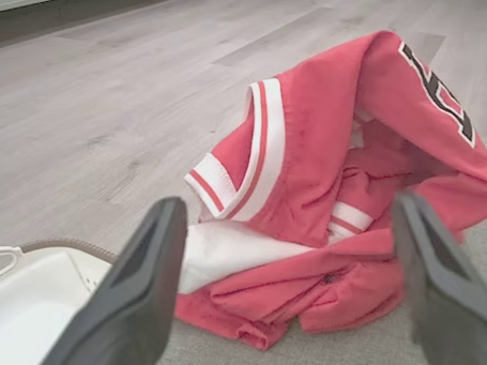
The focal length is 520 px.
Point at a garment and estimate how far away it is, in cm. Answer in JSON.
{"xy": [340, 185], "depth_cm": 30.0}
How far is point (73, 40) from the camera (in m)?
2.100
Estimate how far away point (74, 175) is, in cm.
115.8
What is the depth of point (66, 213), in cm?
102.9
